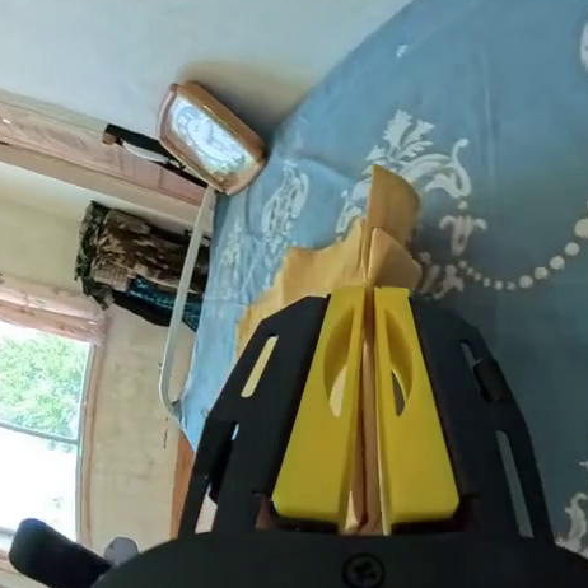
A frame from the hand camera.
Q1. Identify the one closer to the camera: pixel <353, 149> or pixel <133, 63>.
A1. Pixel <353, 149>

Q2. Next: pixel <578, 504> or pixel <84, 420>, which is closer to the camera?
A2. Pixel <578, 504>

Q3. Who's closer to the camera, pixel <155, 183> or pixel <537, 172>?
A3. Pixel <537, 172>

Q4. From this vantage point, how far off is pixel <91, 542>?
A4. ~316.9 centimetres

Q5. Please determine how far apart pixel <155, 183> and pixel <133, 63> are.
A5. ~142.5 centimetres

